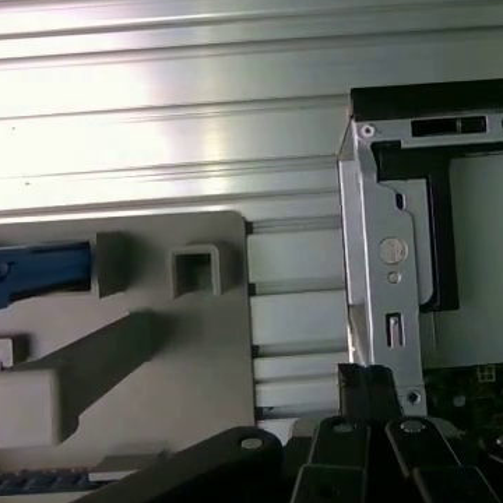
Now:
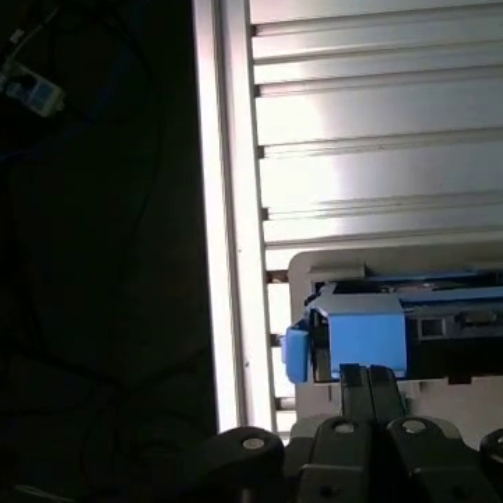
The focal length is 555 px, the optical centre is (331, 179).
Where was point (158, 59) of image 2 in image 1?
hidden
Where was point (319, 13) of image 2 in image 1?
out of view
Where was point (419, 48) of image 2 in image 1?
[49, 34]
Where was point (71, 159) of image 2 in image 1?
out of view
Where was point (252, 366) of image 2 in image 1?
out of view
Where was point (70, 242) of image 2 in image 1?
out of view
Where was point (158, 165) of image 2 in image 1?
hidden
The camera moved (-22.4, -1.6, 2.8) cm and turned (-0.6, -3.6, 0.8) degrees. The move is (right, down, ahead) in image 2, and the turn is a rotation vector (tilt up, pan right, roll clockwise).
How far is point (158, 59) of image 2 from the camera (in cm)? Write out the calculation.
Same point in image 1: hidden, so can't triangulate
Depth by eye: about 121.4 cm
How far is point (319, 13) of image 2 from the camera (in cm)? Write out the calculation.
Same point in image 1: out of view, so can't triangulate
Depth by eye: about 35.6 cm
